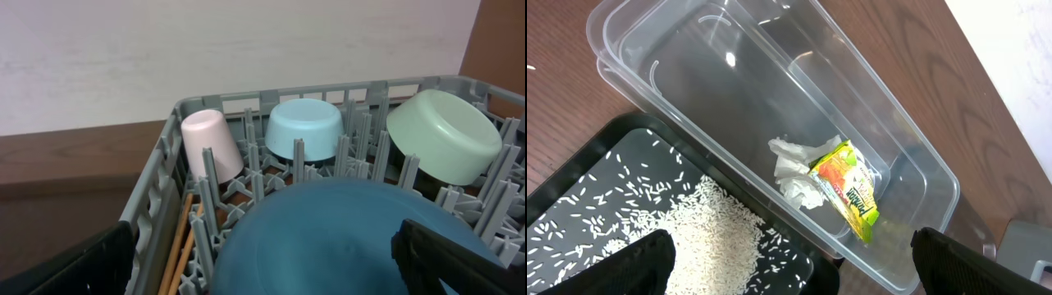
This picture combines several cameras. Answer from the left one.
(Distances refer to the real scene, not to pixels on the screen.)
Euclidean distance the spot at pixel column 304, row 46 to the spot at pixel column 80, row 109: 505 millimetres
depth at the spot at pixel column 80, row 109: 577 millimetres
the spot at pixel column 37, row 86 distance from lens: 546 millimetres
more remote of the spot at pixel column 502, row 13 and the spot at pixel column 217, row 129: The spot at pixel column 502, row 13
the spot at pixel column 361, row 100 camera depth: 471 millimetres
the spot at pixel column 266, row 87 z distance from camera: 592 millimetres
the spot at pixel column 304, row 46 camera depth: 557 millimetres
